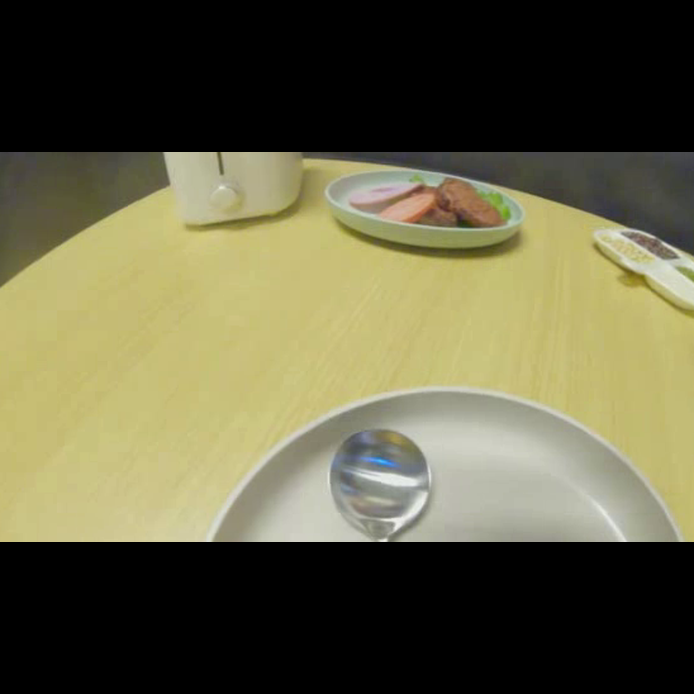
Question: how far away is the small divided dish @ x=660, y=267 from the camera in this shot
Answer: 14.1 inches.

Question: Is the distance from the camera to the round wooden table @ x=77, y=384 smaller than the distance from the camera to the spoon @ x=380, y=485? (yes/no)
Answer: No.

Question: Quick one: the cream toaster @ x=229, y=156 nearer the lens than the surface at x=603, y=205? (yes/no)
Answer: Yes.

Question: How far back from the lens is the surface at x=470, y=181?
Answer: 18.2 inches.

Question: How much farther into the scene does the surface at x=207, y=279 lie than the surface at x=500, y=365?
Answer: 3.6 inches.

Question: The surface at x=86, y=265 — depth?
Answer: 16.1 inches.

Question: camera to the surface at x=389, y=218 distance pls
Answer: 14.5 inches.

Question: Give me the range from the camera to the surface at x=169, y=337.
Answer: 11.3 inches.

